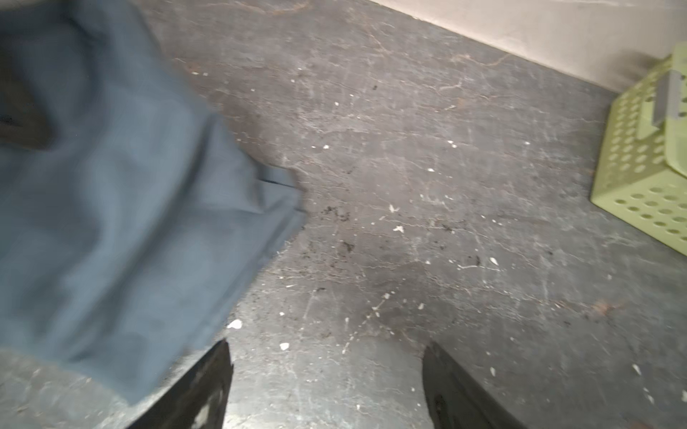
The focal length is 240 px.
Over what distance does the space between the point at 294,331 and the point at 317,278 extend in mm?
52

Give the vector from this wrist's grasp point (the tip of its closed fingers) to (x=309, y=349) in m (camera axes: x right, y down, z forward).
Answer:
(-0.018, 0.071, 0.137)

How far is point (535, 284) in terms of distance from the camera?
0.266m

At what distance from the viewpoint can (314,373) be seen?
225 mm

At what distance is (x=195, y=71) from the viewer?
0.340 meters

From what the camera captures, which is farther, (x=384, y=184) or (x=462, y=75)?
(x=462, y=75)

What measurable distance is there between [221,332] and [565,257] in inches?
15.21

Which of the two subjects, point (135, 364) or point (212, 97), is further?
point (212, 97)

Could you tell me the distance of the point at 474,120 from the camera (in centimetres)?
34.1

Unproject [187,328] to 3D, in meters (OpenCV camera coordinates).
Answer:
(-0.129, 0.097, 0.219)

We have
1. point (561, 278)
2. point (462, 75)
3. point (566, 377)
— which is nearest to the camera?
point (566, 377)

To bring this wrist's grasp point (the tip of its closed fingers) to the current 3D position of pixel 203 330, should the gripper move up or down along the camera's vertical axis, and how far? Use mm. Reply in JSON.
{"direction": "down", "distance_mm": 51}

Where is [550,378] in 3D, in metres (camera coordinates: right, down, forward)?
(0.218, 0.150, 0.236)

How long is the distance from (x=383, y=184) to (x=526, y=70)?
31.7 centimetres

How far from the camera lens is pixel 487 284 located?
0.862 ft

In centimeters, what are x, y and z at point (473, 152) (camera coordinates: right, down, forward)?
(19.3, -7.7, 32.2)

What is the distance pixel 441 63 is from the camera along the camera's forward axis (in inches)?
14.79

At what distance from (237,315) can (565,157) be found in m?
0.455

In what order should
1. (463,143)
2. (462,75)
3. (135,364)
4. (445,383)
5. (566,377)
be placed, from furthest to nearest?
(462,75) → (463,143) → (566,377) → (135,364) → (445,383)

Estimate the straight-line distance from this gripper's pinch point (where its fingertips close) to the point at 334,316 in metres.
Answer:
0.155

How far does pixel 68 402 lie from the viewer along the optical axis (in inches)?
8.11

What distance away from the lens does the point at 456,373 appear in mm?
72

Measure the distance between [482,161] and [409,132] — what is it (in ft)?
0.337

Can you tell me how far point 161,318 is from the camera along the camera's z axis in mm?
209

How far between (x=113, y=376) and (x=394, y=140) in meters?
0.365

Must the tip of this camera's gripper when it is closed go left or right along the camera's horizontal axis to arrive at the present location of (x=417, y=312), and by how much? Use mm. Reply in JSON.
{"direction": "right", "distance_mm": 93}

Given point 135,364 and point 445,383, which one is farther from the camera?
point 135,364
